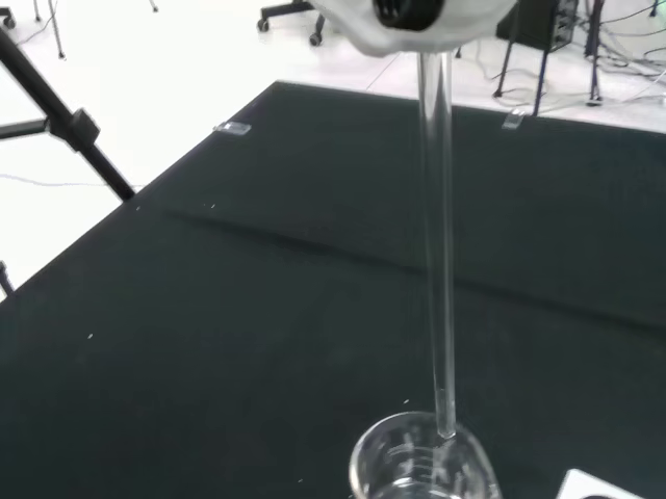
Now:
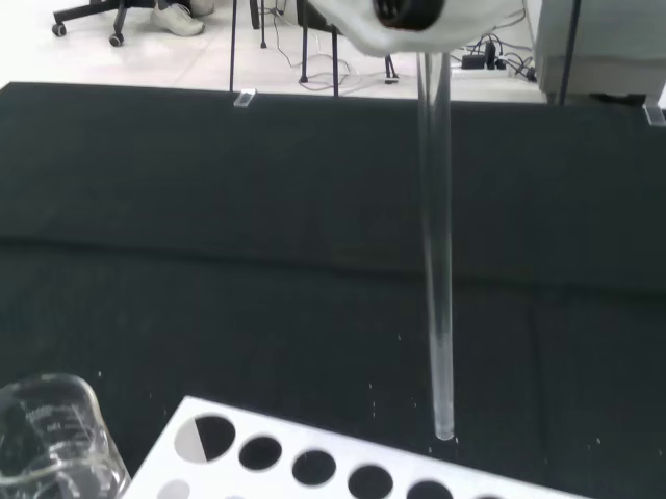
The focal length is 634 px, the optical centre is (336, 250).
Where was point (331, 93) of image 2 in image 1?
[529, 110]
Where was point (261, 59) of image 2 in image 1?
[455, 69]
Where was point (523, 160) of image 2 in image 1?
out of view
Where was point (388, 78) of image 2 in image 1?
[591, 100]
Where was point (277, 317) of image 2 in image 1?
[588, 371]
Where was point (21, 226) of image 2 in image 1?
[308, 228]
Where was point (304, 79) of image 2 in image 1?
[498, 93]
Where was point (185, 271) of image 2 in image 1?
[477, 302]
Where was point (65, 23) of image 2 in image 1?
[269, 19]
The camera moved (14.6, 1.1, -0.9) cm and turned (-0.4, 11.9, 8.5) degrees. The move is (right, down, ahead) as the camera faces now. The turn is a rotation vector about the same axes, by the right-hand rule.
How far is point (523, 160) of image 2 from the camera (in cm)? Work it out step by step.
Match in image 1: out of view, so can't triangulate
Depth by eye ~ 69.7 cm
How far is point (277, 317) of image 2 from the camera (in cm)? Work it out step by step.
Match in image 1: (588, 371)
Lens distortion: small
With the camera's turn undone = (588, 371) rotated by (0.4, -11.9, -8.5) degrees = (459, 333)
Disparity in x = 459 - 277 = 182 px
Pixels from centre = 459 - 336 = 123 px
Depth = (focal length * move right - pixels from centre * move ahead) / disparity = (634 * 14.6 - 123 * (-0.9)) / 182 = (9256.4 - (-110.7)) / 182 = 9367.1 / 182 = 51.5 cm
